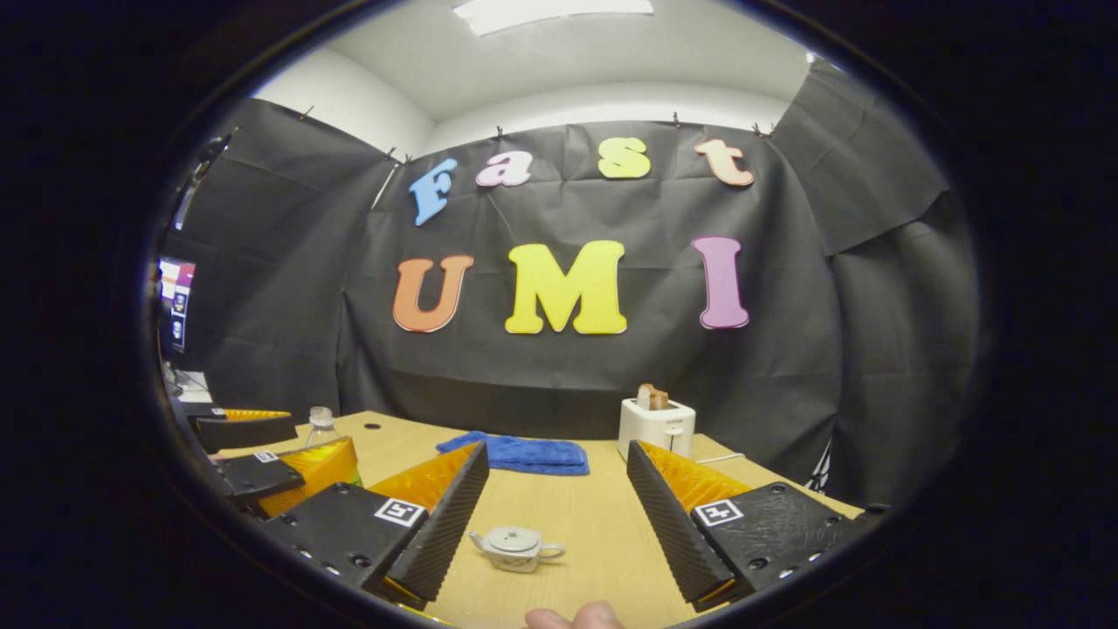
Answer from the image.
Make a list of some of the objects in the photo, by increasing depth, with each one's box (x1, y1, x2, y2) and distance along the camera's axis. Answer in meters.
white toaster: [618, 398, 695, 461]; 0.480 m
blue towel: [436, 431, 590, 475]; 0.571 m
yellow letter M: [506, 240, 627, 334]; 0.795 m
orange letter U: [393, 255, 473, 333]; 0.868 m
blue letter F: [409, 158, 458, 226]; 1.001 m

